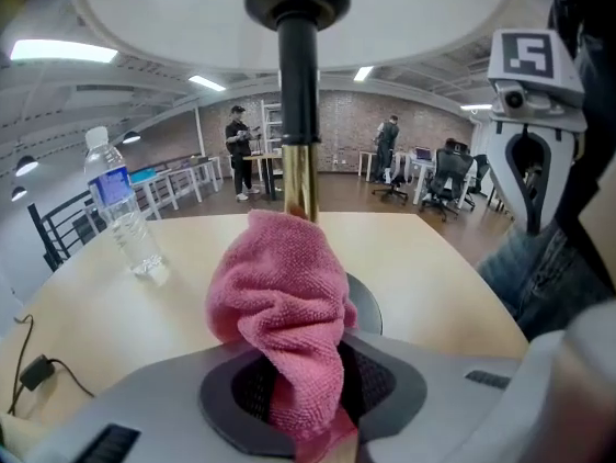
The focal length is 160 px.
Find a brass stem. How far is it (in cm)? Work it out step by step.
Position in the image: (298, 158)
Opposite edges: (284, 183), (316, 183)
Span in the image = 316 − 284 = 32 px
True span ≈ 1.4 cm
Distance from the camera = focal length × true span ÷ span in the image = 160 × 1.4 ÷ 32 = 7.0 cm
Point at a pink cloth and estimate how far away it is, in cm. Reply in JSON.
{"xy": [278, 286], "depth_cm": 7.6}
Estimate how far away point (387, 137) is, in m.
2.373
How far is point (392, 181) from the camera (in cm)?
247.3
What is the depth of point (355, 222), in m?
0.326
